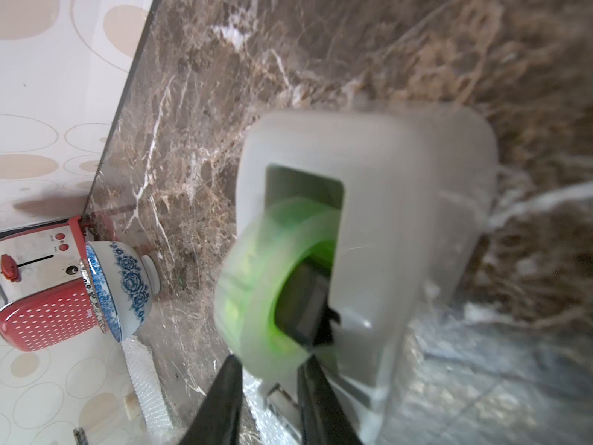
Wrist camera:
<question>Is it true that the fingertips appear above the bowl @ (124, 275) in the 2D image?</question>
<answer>No.</answer>
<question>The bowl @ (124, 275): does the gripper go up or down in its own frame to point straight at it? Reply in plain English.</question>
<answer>The gripper should go down.</answer>
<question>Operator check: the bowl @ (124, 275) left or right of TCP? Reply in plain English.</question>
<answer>I'm going with left.</answer>
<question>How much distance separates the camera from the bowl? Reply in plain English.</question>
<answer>266 mm from the camera.</answer>
